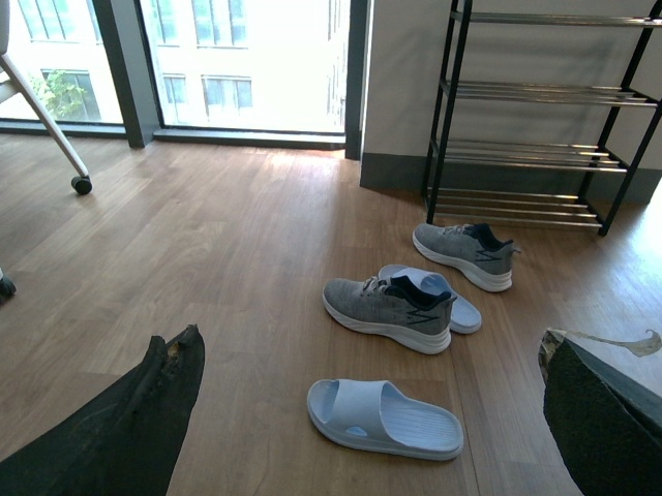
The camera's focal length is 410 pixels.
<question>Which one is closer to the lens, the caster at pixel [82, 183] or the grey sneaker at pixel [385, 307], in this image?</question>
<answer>the grey sneaker</answer>
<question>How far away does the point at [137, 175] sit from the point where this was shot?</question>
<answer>4.7ft</answer>
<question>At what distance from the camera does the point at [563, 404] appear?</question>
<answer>0.3ft</answer>
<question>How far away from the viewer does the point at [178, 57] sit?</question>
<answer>5.6ft</answer>
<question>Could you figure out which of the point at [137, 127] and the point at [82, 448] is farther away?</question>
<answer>the point at [137, 127]</answer>
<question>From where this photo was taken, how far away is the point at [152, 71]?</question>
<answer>5.4ft</answer>
